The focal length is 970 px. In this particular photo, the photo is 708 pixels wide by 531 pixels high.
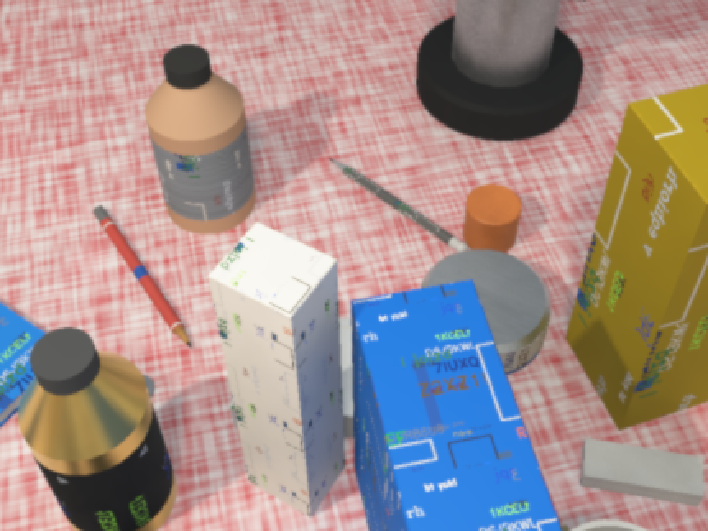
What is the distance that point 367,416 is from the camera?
46.7 centimetres

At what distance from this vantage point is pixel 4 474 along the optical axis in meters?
0.584

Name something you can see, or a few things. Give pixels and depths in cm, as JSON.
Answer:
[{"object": "bottle", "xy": [96, 438], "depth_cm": 47.4}, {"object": "box", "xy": [690, 244], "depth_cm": 45.9}, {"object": "pen", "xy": [401, 207], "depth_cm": 70.6}]

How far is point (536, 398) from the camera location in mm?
612

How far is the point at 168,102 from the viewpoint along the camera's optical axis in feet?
2.056

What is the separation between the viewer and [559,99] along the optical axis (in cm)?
74.1

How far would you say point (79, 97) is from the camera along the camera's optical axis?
2.613 ft

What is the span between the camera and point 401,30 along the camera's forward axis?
84.9 centimetres

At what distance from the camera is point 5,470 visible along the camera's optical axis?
1.921ft

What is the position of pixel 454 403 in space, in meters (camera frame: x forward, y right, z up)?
(0.420, 0.043, -0.059)

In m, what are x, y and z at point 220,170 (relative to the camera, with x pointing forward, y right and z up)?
(0.656, -0.090, 0.065)
